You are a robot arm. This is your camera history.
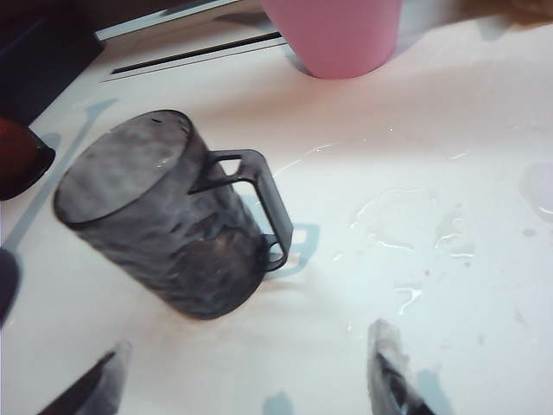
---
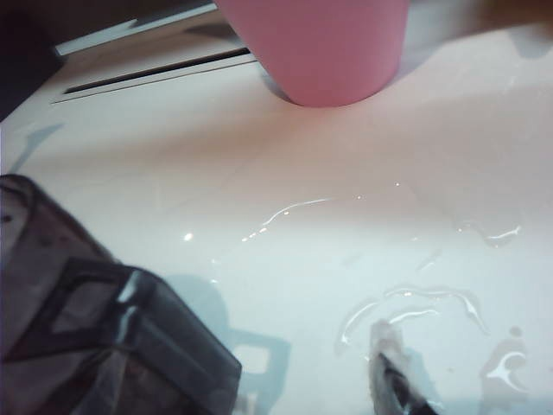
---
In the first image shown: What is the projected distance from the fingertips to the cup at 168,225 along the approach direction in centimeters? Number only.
8.2
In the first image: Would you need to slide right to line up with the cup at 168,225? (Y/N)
N
